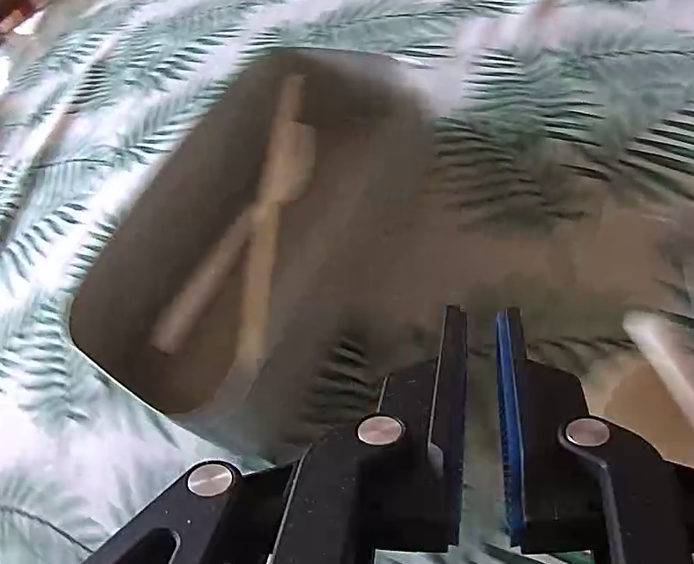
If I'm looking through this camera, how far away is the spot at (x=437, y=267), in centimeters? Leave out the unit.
25.9

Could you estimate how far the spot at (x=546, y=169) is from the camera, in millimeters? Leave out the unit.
267

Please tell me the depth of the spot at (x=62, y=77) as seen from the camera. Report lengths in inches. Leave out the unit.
21.0

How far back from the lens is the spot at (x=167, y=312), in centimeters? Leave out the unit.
29.5

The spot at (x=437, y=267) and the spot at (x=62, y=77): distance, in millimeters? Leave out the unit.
516

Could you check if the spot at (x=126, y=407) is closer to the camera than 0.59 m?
yep

